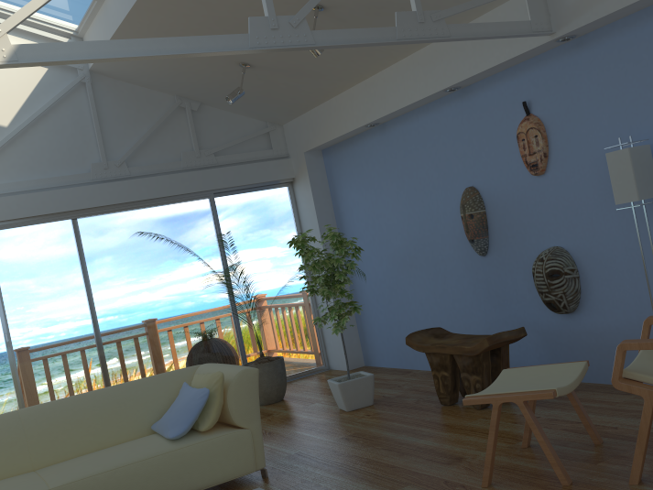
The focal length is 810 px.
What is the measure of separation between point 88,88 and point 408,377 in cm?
388

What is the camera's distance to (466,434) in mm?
4720

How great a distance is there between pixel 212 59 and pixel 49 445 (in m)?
3.46

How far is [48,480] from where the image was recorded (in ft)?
14.1

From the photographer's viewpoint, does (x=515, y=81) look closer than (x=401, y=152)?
Yes

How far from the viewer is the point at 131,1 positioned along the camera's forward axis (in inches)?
238

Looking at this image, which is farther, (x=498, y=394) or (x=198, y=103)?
(x=198, y=103)

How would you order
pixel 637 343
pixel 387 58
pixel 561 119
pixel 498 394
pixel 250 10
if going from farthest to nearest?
pixel 387 58 → pixel 250 10 → pixel 561 119 → pixel 498 394 → pixel 637 343

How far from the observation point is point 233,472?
15.0 ft

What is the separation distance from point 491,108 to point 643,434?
3017mm

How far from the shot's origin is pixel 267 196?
8284 millimetres

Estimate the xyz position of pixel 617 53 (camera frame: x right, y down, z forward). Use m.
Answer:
(1.71, -1.12, 4.67)

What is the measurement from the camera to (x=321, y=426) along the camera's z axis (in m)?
5.78

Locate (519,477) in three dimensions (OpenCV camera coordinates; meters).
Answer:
(0.91, 1.09, 3.76)

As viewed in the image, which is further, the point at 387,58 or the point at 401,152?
the point at 401,152

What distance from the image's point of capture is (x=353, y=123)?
7.10 metres

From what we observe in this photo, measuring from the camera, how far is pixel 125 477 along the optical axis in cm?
430

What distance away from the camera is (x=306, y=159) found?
8048 millimetres

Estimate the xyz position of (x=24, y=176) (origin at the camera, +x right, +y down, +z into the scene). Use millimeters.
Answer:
(-2631, -599, 7261)

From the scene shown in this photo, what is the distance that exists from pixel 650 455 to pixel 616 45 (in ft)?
7.79

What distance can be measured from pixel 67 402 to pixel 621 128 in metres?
3.69

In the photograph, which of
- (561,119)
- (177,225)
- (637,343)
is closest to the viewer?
(637,343)

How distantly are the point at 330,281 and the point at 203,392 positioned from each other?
5.63 ft
